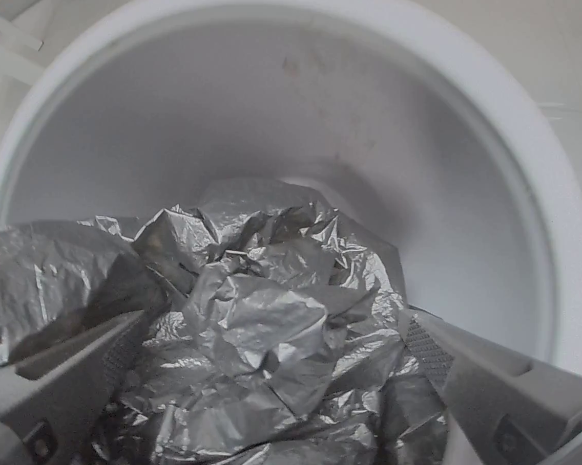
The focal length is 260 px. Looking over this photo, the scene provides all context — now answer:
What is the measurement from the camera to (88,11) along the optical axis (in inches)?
13.27

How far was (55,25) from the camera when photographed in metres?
0.35

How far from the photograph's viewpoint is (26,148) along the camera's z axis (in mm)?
71

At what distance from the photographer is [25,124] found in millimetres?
65

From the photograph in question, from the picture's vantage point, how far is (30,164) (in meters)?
0.08

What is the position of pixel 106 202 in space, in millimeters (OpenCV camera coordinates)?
(-90, -12, 112)

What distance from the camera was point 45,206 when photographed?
0.09 metres

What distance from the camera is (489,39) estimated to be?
245 mm

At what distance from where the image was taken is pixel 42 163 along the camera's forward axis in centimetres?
8.0

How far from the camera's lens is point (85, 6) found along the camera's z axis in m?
0.34
